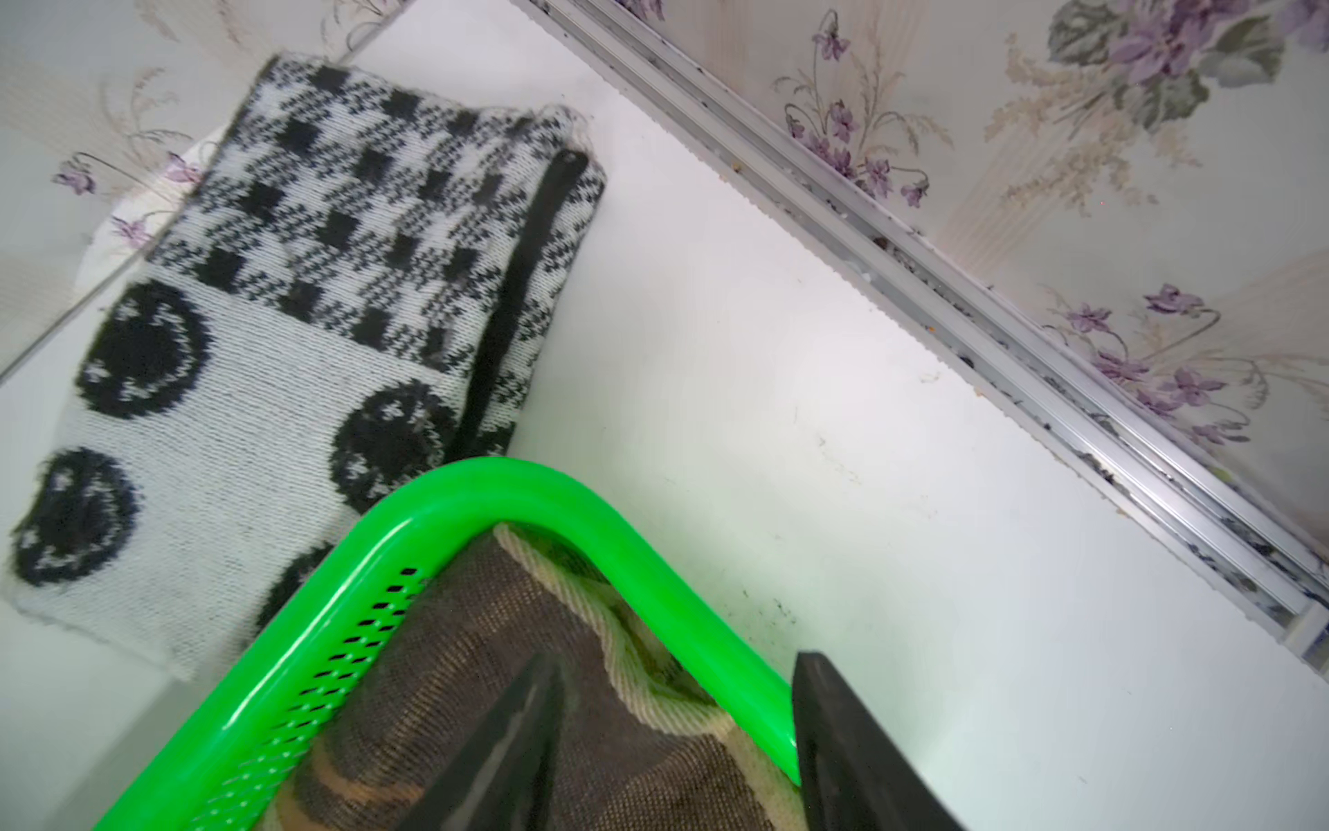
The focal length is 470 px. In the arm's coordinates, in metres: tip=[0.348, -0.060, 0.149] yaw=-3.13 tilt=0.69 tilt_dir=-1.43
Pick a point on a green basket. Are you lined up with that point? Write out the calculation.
Green basket: at (210, 783)
Where the gripper would land if lowered vertically: (688, 627)
Offset right in the picture ≈ -0.154 m
Offset up in the picture ≈ -0.046 m
Picture right, in the arm's axes = (cos(yaw), sin(yaw)) = (cos(-3.13), sin(-3.13)) = (-1.000, -0.012)
Picture up, in the arm's axes = (-sin(yaw), cos(yaw)) = (0.012, -1.000)
Move = offset right × picture right + offset up × picture up = -0.154 × (-1.000, -0.012) + (-0.046) × (0.012, -1.000) = (0.153, 0.048) m
Target = tip + move = (0.348, -0.060) + (0.153, 0.048) = (0.501, -0.012) m
Distance to move = √(0.153² + 0.048²) = 0.160 m
Lined up (within 0.02 m)? 0.160 ≥ 0.02, so no
